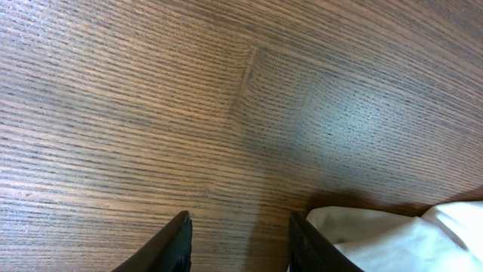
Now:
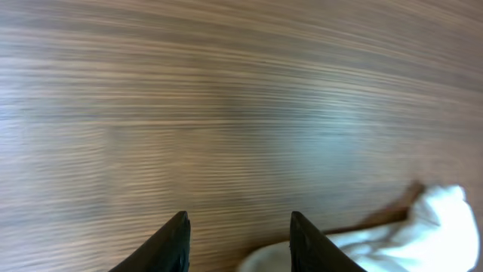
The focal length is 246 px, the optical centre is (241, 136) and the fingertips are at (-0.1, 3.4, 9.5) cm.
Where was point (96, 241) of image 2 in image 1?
[208, 166]
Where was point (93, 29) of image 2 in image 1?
out of view
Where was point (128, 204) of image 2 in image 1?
[249, 138]
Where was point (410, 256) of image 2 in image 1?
out of view
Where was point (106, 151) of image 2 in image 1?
[248, 73]
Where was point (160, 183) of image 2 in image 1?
[285, 126]
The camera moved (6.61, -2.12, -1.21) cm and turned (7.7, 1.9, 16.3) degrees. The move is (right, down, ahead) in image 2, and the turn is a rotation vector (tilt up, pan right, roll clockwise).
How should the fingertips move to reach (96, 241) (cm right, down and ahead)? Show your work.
Match in image 1: (208, 166)
Lens distortion: small
Without the rotation = (208, 166) rotated by (-7.7, -1.9, -16.3) degrees = (214, 210)
Parallax in x = 214 − 96 = 118 px
Pixels from centre = 214 − 241 = -27 px
Depth = (focal length × move right − pixels from centre × move ahead) / parallax = (246 × 6.61 − (-27) × (-1.21)) / 118 = (1626.06 − 32.67) / 118 = 1593.39 / 118 = 13.5 cm
Right of the camera = (x − centre x) × depth / focal length = (96 − 241) × 13.5 / 246 = -8.0 cm
Down from the camera = (y − centre y) × depth / focal length = (241 − 136) × 13.5 / 246 = 5.8 cm
Offset = (right, down, depth) − fingertips = (-8.0, 5.8, 13.5) − (-0.1, 3.4, 9.5) = (-7.9, 2.4, 4.0) cm
Is that point where the fingertips would close? no
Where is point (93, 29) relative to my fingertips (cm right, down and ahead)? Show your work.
Match in image 1: out of view, so can't triangulate
Estimated depth ≈ 12.3 cm
Right of the camera ≈ -7.5 cm
Down from the camera ≈ -5.5 cm
Offset = (right, down, depth) − fingertips = (-7.5, -5.5, 12.3) − (-0.1, 3.4, 9.5) = (-7.4, -8.9, 2.8) cm
Is that point where the fingertips would close? no
